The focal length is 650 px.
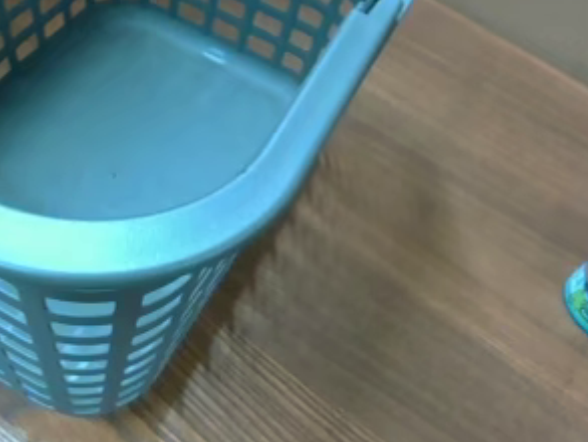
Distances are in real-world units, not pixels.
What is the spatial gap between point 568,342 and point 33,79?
481 mm

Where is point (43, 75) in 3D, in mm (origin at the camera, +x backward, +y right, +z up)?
(-525, -207, 120)

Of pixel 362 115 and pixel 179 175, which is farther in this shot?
pixel 362 115

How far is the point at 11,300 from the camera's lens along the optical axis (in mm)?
216

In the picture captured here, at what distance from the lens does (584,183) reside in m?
0.659

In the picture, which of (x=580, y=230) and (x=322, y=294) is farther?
(x=580, y=230)

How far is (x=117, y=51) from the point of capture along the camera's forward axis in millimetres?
568

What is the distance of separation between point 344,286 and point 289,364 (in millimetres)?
85

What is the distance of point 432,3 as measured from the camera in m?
0.784

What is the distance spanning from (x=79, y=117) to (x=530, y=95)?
0.470 m

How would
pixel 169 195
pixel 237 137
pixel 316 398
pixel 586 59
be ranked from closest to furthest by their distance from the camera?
pixel 316 398 < pixel 169 195 < pixel 237 137 < pixel 586 59

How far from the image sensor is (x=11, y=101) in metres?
0.499

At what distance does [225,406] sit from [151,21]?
0.356 metres

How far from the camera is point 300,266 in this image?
1.696ft

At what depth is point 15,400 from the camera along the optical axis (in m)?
0.396

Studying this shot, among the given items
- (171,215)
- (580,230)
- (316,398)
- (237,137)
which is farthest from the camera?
(580,230)

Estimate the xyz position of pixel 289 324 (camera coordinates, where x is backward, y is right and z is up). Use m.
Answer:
(-0.483, -0.004, -0.077)

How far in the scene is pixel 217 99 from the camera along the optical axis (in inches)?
22.21

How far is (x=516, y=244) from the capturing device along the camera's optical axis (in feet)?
1.936

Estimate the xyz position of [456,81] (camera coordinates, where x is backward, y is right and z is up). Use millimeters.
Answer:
(-708, 165, 143)

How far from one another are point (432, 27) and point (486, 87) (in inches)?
3.87

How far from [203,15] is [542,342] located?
396 millimetres
